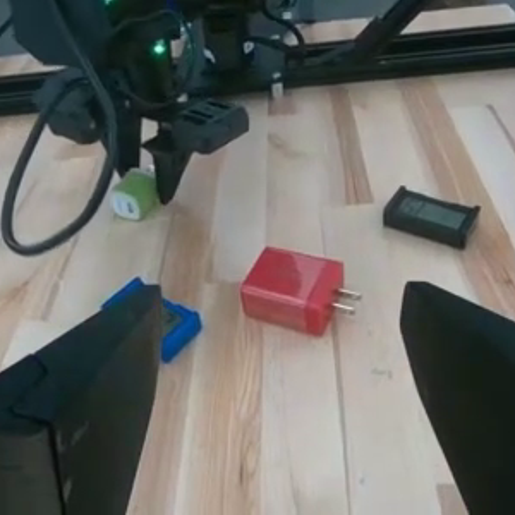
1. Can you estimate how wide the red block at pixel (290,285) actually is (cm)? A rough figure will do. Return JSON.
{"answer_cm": 6}
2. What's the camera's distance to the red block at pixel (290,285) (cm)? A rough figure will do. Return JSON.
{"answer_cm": 37}
